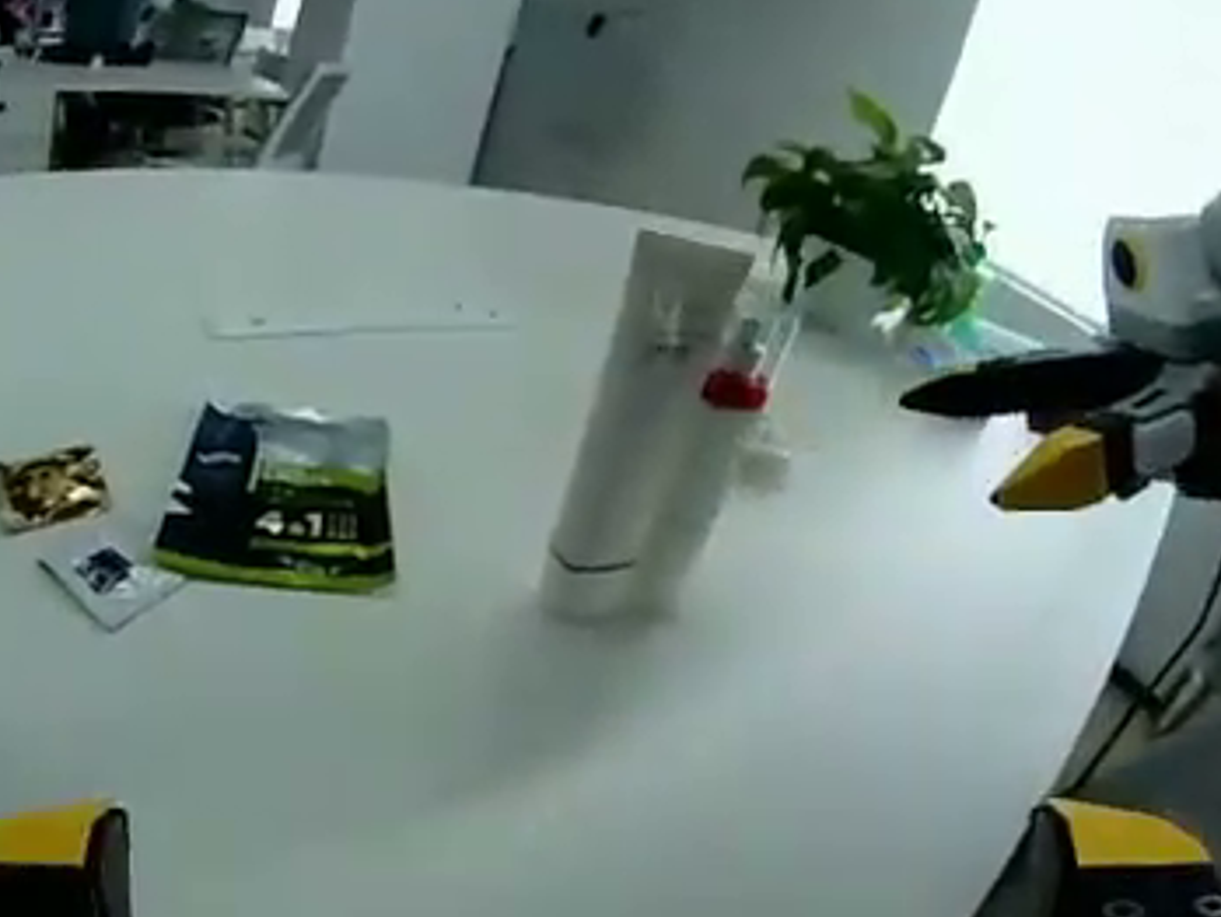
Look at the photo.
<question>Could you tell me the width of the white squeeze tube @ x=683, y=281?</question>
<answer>4cm</answer>
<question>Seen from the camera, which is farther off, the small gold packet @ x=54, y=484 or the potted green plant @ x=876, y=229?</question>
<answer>The potted green plant</answer>
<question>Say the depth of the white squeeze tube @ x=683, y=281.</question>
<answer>28cm</answer>
